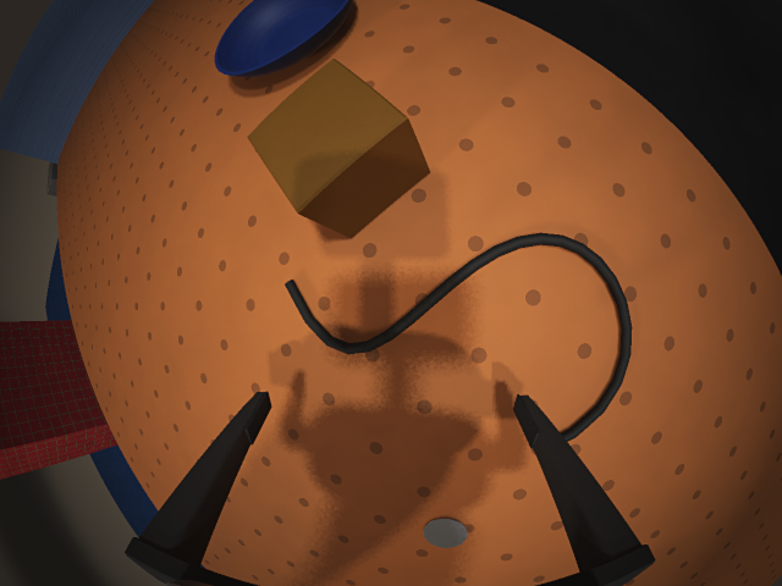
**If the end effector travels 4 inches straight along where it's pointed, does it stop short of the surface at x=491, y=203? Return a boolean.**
False

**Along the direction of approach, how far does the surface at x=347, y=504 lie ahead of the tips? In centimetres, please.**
1.7 centimetres or so.

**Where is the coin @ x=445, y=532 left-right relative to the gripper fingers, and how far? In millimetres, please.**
From here, 30 millimetres right.

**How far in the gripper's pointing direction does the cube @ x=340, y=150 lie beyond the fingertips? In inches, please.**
Around 1.1 inches forward.

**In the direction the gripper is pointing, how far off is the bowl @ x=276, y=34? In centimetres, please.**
It's 15.1 centimetres.

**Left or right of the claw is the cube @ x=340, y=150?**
I'm going with left.

